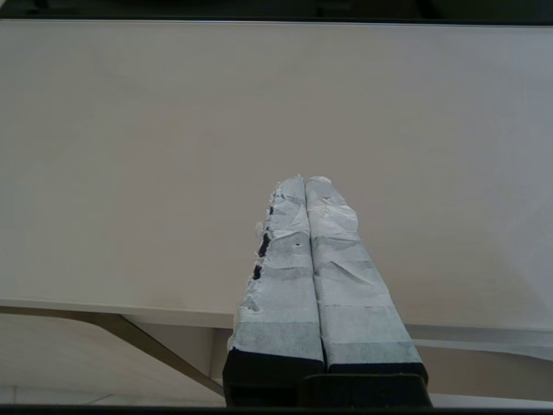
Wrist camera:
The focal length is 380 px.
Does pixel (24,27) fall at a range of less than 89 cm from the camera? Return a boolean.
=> true
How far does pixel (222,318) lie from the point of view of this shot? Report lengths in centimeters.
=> It's 22 cm away.
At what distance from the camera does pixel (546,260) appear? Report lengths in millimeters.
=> The camera is 233 mm from pixel (546,260).
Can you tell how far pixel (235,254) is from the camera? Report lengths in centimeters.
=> It's roughly 24 cm from the lens.
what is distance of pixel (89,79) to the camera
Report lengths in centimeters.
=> Somewhere near 32 cm.
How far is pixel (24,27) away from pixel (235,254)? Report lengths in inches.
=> Best guess: 13 in.
